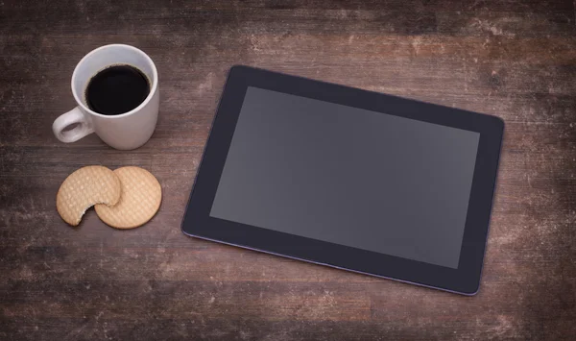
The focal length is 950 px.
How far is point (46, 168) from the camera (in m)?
0.852
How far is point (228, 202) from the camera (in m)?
0.834
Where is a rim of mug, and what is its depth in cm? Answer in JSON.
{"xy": [108, 47], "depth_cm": 80.8}
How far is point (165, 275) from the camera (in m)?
0.831
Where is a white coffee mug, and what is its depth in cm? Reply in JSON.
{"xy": [116, 124], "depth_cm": 79.6}
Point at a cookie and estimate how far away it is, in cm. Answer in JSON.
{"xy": [132, 200], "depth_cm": 83.7}
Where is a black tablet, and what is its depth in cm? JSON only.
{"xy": [347, 179], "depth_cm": 84.4}
